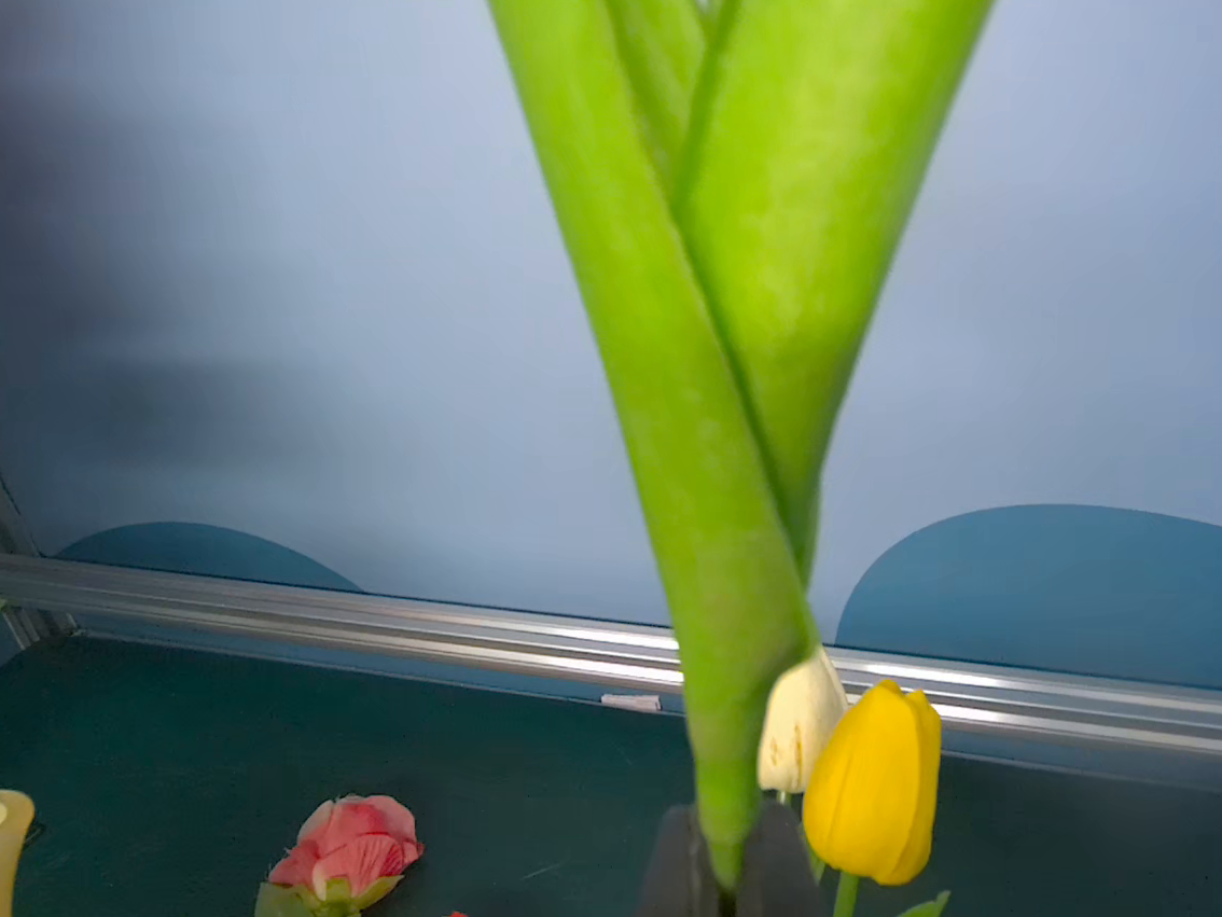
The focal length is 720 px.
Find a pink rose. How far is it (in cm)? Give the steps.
Pixel: (355, 851)
Edge pixels: (308, 820), (390, 888)
Size in the image = sqrt((390 - 308)^2 + (888 - 820)^2) = 107 px
Actual size ≈ 6.8 cm
Distance = focal length * actual size / size in the image = 720 * 6.8 / 107 = 45.8 cm
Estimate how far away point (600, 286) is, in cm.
6.6
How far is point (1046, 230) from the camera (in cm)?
37.3
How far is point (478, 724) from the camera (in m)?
0.59
